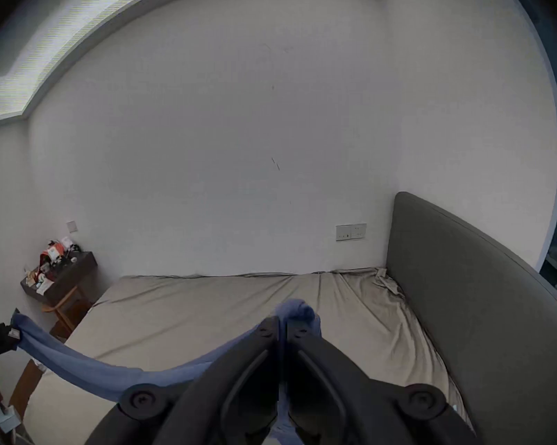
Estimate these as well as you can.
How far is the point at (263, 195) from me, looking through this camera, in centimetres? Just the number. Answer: 101.0
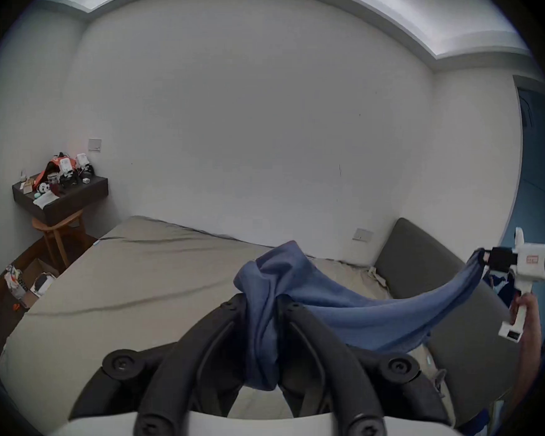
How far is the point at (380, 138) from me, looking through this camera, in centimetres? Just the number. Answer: 96.7
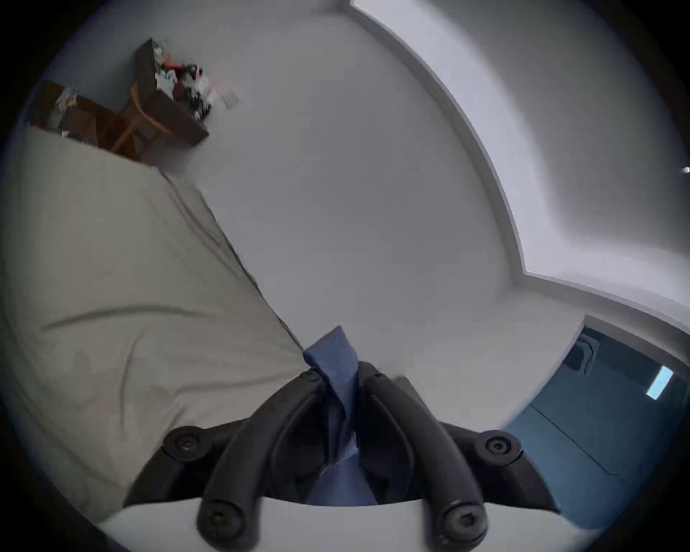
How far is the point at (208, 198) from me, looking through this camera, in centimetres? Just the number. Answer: 106.2
